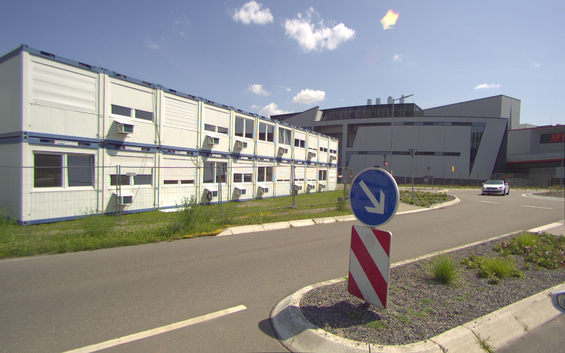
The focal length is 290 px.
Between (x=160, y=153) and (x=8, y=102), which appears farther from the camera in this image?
(x=160, y=153)

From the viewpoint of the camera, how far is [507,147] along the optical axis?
71.2 metres

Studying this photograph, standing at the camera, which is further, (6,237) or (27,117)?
(27,117)

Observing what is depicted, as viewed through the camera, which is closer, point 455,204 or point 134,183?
point 134,183

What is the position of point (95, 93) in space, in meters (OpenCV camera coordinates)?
(-7.26, -3.11, 11.09)

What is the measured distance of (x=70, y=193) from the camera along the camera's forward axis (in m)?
10.6

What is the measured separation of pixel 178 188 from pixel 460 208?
13.7 metres

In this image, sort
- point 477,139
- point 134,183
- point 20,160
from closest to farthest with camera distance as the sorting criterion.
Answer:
point 20,160
point 134,183
point 477,139

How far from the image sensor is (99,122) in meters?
11.3

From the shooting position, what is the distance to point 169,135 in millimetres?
13974

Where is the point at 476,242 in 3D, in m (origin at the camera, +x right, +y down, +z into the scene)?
(4.13, 1.33, 6.24)

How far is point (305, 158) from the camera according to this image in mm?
25742

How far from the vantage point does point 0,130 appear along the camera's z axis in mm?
10213

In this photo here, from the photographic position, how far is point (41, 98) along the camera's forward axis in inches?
382

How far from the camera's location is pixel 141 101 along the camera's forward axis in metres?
12.7

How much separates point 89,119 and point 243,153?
9.04m

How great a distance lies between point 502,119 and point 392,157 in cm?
2352

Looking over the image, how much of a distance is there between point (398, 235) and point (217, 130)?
1226 centimetres

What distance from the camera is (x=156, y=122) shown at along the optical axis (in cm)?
1336

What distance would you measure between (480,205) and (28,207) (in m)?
19.4

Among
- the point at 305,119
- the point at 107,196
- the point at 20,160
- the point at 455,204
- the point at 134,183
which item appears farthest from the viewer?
the point at 305,119

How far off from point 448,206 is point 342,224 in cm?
823

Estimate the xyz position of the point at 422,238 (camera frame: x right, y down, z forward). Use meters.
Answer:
(3.43, 1.42, 7.19)
